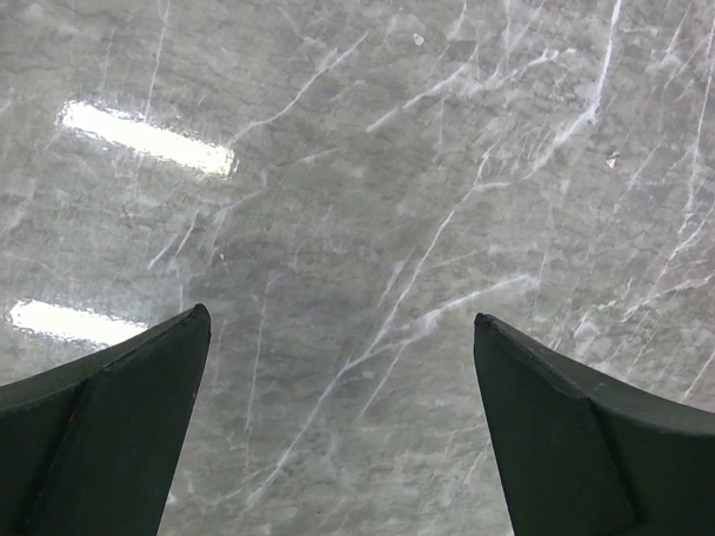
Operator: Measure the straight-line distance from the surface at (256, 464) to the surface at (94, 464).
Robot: 21.8 centimetres
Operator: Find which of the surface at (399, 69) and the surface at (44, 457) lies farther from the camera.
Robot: the surface at (399, 69)
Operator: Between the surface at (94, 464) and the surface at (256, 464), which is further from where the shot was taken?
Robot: the surface at (256, 464)
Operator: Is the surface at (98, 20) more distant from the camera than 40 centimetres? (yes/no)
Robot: no
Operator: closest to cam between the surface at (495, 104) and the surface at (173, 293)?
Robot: the surface at (173, 293)
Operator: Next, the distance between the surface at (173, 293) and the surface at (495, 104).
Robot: 23.7 centimetres
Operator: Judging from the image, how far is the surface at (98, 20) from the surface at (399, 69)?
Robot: 16.5 centimetres
